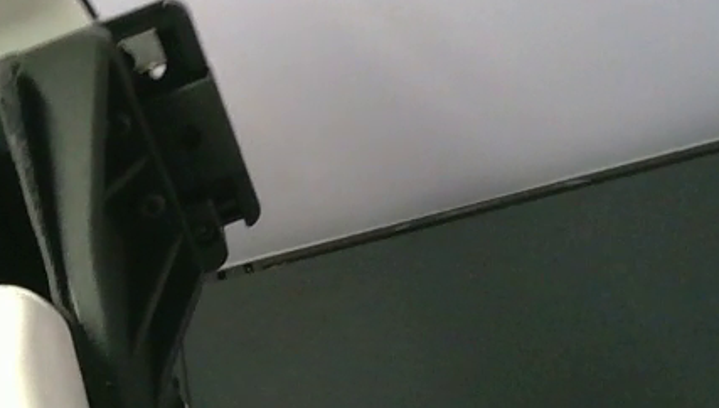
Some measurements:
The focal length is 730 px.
Please determine whether pixel column 145, row 334 is closer to the camera than pixel column 650, row 275. Return a boolean.
=> true
Does pixel column 216, row 380 lie farther from the camera than pixel column 73, row 24? Return a boolean.
=> true
Depth to pixel column 428, row 235, please. Use cm. Roughly is fine.
=> Roughly 76 cm.
Estimate the camera's range to pixel column 329, row 171. Use cm. Roughly is fine.
=> 78 cm from the camera.
Camera distance of pixel column 128, row 299? Use cm. Roughly is fine.
=> Approximately 13 cm.
I need the actual distance from pixel column 428, row 235 to pixel column 329, row 171, not the on-screen one. Use cm. Roughly is fine.
=> Around 12 cm.
